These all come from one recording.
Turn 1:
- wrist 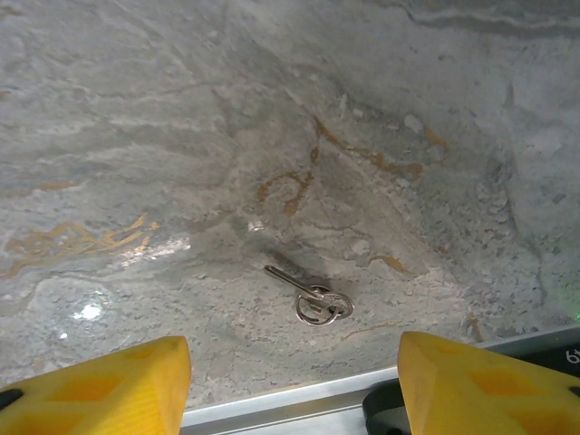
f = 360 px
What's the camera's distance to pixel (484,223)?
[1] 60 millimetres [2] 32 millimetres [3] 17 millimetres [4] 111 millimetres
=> 4
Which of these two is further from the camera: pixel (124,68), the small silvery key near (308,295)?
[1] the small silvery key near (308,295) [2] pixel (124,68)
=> 1
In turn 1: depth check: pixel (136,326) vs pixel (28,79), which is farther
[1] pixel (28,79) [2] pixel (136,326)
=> 2
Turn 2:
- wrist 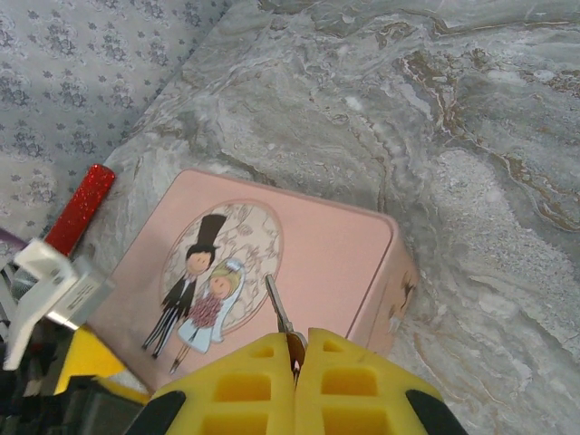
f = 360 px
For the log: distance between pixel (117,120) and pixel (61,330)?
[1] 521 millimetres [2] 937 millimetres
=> 1
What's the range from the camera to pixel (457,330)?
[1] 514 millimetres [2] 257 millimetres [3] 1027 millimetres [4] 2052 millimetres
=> 2
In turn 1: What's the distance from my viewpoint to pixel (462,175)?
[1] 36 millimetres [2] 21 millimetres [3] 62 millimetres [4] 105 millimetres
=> 4
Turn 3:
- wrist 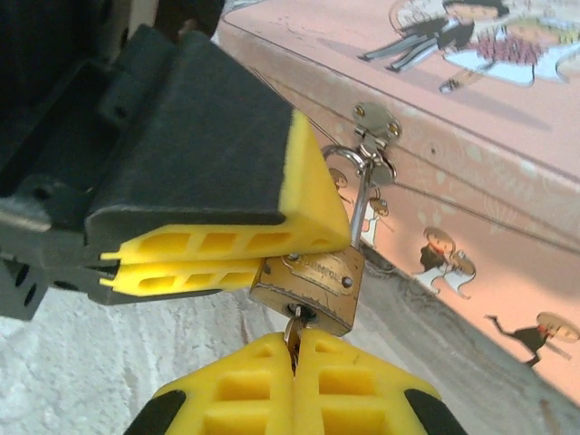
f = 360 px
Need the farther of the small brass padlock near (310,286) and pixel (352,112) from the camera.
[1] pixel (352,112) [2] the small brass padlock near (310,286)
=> 1
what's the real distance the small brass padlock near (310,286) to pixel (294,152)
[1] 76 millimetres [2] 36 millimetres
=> 2
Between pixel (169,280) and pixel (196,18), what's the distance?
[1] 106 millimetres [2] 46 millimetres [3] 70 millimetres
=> 1
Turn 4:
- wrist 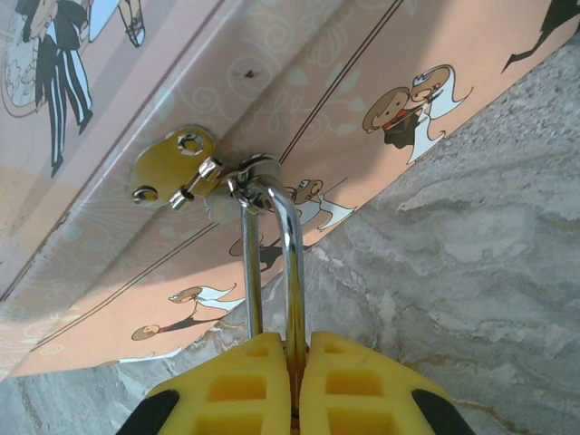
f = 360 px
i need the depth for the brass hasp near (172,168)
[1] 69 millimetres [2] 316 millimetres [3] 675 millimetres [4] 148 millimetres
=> 1
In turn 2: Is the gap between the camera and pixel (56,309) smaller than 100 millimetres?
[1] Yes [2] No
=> 2
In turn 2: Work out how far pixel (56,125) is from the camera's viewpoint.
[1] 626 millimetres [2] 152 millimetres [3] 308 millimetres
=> 1
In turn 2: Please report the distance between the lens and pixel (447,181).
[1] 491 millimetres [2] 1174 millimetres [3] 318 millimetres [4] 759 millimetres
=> 3
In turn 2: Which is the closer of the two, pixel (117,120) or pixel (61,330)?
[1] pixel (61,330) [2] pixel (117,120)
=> 1
